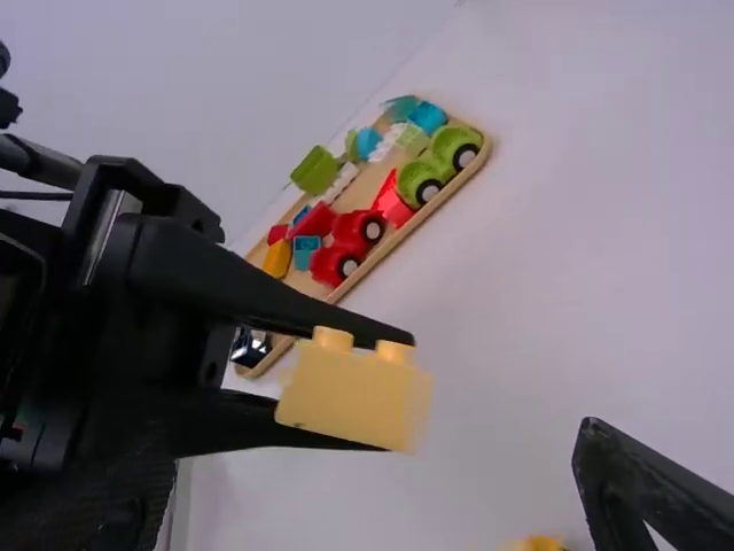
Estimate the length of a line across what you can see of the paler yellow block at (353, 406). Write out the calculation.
Real size ≈ 2.0 cm
Edge pixels: (346, 439), (366, 354)
Size in the image = √((366 - 346)² + (439 - 354)²) = 87 px
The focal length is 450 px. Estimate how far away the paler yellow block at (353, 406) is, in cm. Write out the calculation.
Distance from the camera = focal length × real size / size in the image = 450 × 2.0 / 87 = 10.3 cm
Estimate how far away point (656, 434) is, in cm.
21.8
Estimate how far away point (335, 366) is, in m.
0.109
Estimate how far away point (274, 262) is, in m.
0.598
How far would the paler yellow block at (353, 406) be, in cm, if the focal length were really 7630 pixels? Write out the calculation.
Distance from the camera = focal length × real size / size in the image = 7630 × 2.0 / 87 = 175.4 cm
